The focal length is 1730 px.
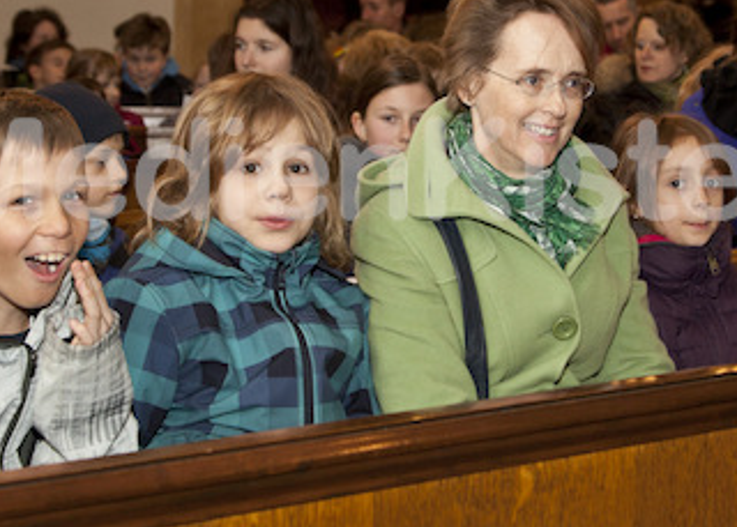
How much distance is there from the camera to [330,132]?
3.13 m

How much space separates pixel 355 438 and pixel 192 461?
234 mm

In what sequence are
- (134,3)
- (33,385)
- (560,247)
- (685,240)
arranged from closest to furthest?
(33,385) → (560,247) → (685,240) → (134,3)

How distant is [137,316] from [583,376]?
2.61ft

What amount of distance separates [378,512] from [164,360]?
808mm

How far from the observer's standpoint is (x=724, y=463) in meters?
2.51

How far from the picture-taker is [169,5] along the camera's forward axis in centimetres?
1138

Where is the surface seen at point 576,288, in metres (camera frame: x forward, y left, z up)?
(3.01, -0.36, -0.04)

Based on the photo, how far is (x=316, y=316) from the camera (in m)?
3.00

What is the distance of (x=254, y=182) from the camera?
2.99 metres

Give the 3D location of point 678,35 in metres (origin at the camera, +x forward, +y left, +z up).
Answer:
(6.71, -1.19, 0.88)

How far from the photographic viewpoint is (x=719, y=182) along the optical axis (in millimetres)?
3908

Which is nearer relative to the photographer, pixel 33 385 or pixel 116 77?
pixel 33 385

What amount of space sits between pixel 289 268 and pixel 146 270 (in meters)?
0.25

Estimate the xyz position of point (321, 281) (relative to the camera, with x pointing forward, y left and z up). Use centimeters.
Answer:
(312, 8, -3)

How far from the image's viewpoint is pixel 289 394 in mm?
2887

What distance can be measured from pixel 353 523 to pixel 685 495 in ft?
1.88

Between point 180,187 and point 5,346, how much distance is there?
58 centimetres

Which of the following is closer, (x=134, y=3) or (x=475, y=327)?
(x=475, y=327)

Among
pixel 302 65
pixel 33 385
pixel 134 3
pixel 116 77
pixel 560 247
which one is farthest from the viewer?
pixel 134 3

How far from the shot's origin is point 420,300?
2849 millimetres

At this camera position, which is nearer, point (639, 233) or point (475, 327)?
point (475, 327)
